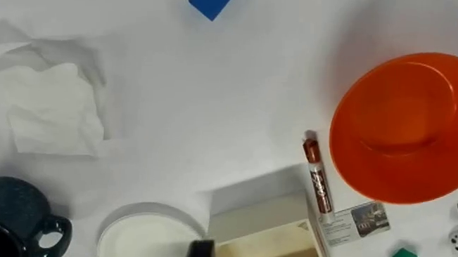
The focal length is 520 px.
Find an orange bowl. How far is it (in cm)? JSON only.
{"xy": [414, 131], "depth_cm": 58.9}
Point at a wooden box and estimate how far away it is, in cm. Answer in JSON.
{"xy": [277, 222], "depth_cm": 61.1}
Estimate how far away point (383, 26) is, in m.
0.527
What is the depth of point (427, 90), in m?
0.560
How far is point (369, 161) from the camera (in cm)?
59.3
